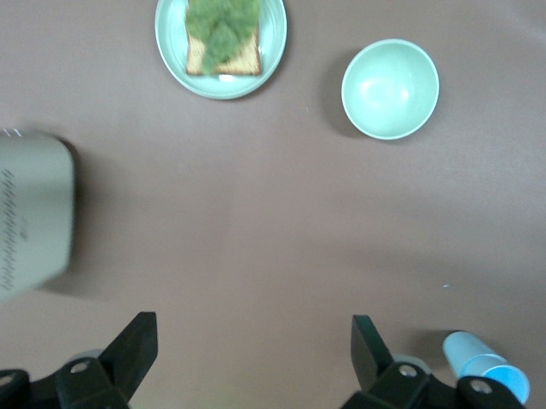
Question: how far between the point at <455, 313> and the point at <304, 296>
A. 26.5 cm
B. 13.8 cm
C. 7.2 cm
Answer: A. 26.5 cm

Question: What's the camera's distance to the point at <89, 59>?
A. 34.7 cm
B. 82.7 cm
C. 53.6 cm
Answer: C. 53.6 cm

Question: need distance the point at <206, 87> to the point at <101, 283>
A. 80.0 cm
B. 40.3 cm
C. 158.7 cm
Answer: B. 40.3 cm

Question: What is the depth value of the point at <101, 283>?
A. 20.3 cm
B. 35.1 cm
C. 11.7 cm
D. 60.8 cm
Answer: D. 60.8 cm

